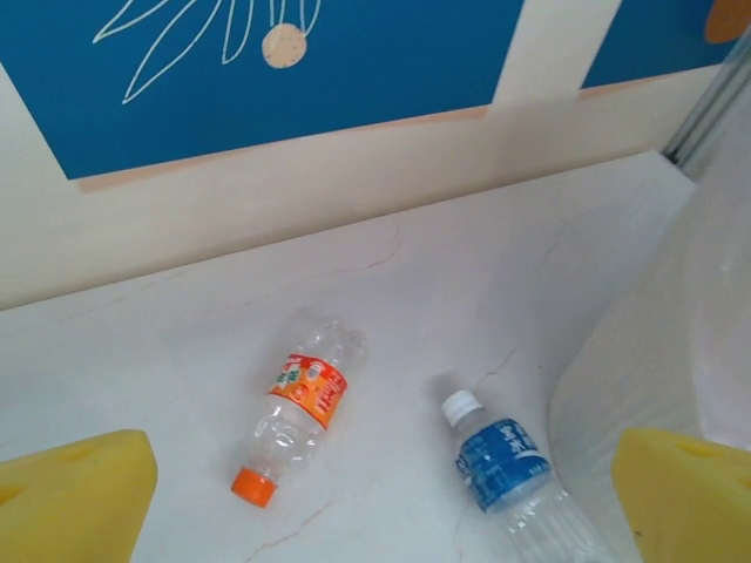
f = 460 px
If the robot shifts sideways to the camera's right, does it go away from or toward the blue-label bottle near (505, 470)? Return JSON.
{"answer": "toward"}
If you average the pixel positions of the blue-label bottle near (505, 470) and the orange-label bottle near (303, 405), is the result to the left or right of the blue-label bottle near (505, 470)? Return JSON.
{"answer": "left"}
